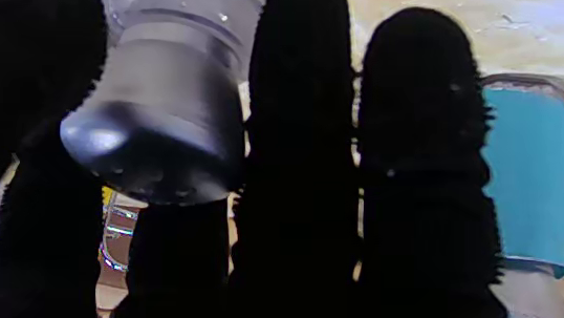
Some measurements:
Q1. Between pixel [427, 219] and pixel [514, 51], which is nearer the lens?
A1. pixel [427, 219]

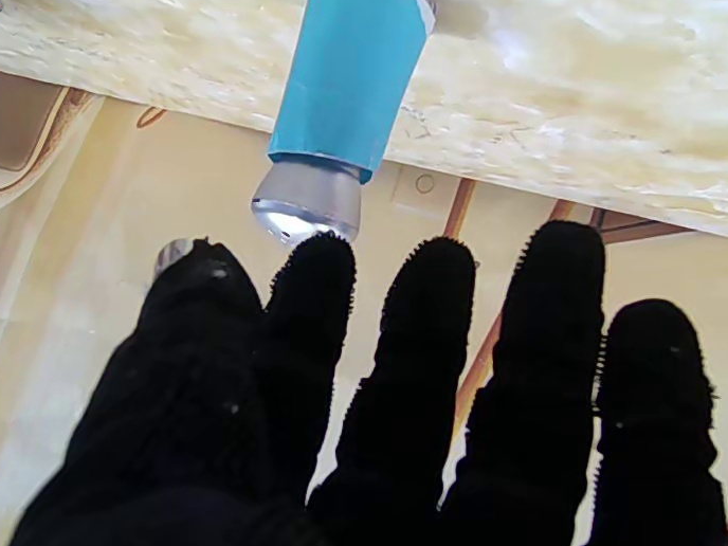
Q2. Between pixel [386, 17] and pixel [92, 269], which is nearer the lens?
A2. pixel [386, 17]

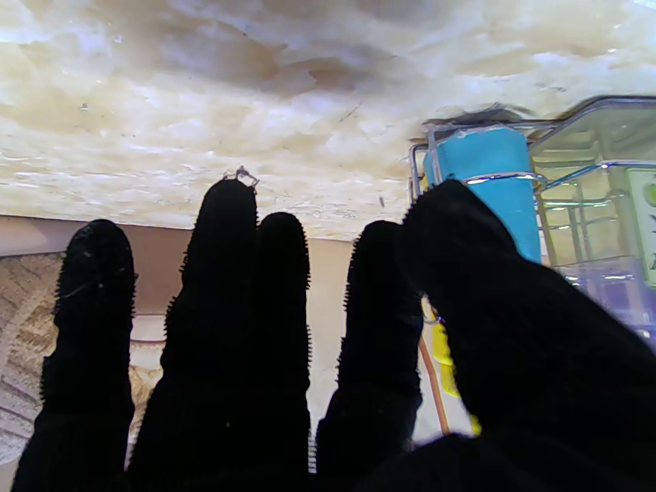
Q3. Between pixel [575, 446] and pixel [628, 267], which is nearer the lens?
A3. pixel [575, 446]

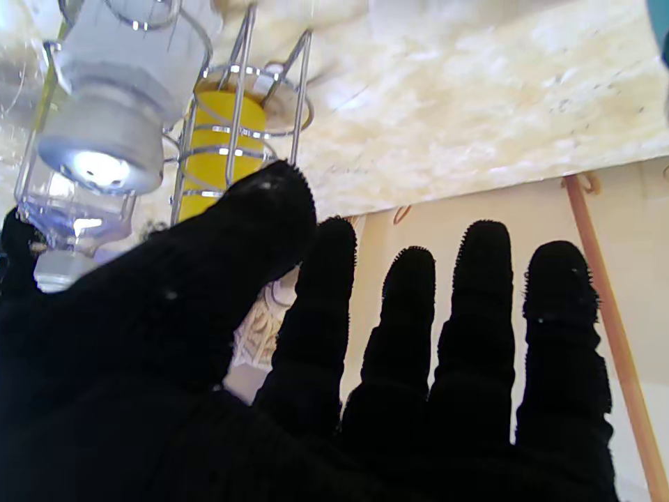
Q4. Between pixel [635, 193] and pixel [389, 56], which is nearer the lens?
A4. pixel [389, 56]

